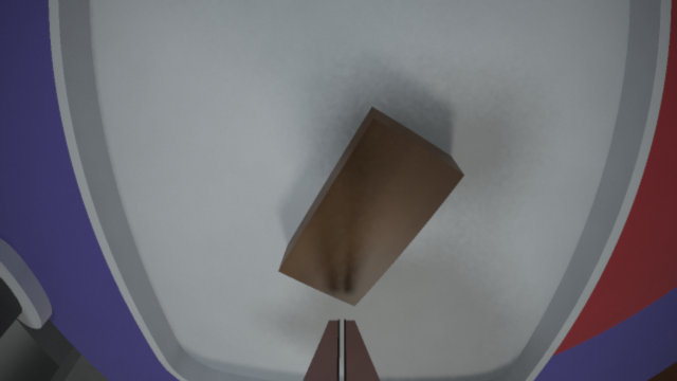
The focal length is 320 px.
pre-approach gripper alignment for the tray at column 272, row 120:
2.3 cm to the left, then 7.0 cm up
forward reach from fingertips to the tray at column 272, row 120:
1.5 cm
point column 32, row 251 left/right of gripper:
left
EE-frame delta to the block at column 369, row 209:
0.8 cm to the right, then 4.4 cm up, then 0.2 cm forward
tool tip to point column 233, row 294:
6.1 cm
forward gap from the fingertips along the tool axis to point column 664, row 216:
1.3 cm
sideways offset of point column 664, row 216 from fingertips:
17.4 cm to the right
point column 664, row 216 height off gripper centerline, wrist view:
3.3 cm up
